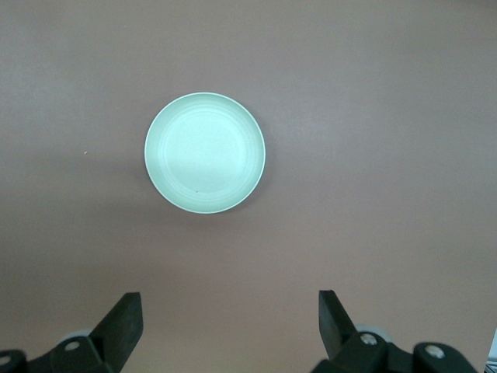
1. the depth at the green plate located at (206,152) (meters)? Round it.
0.58 m.
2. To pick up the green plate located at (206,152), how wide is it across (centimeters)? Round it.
Somewhere near 23 cm.
